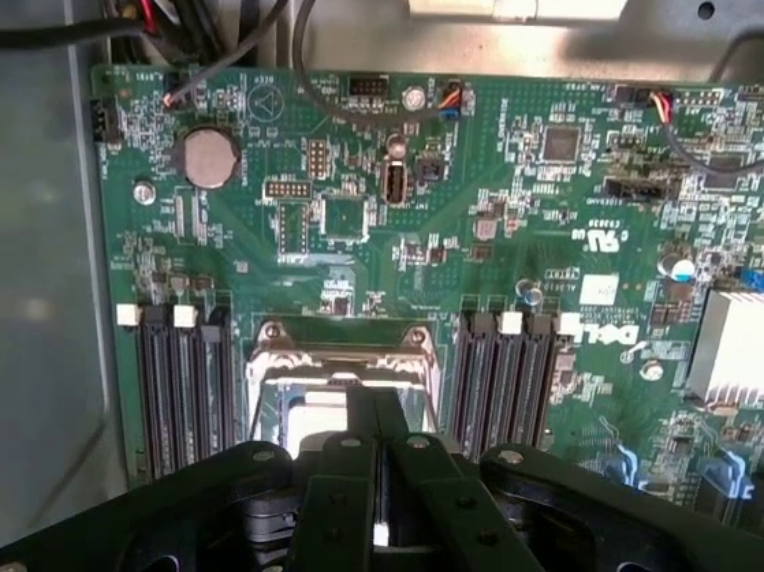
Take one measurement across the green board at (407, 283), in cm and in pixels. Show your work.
Real size ≈ 22.3 cm
Endpoints: (110, 273), (705, 294)
Size in pixels = sqrt((705 - 110)^2 + (294 - 273)^2) = 595 px
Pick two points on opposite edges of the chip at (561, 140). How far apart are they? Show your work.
Real size ≈ 1.2 cm
Endpoints: (561, 127), (561, 161)
Size in pixels = 161 - 127 = 34 px
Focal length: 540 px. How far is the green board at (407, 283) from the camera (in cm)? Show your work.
Depth = focal length * real size / size in pixels = 540 * 22.3 / 595 = 20.2 cm
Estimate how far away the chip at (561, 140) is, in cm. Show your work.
Depth = focal length * real size / size in pixels = 540 * 1.2 / 34 = 19.1 cm
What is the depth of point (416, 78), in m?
0.179
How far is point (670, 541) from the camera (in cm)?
7.6
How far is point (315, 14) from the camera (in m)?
0.187
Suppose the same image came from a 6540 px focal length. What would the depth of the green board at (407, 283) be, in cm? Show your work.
Depth = focal length * real size / size in pixels = 6540 * 22.3 / 595 = 245.1 cm
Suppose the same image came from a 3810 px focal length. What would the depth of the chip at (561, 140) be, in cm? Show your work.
Depth = focal length * real size / size in pixels = 3810 * 1.2 / 34 = 134.5 cm
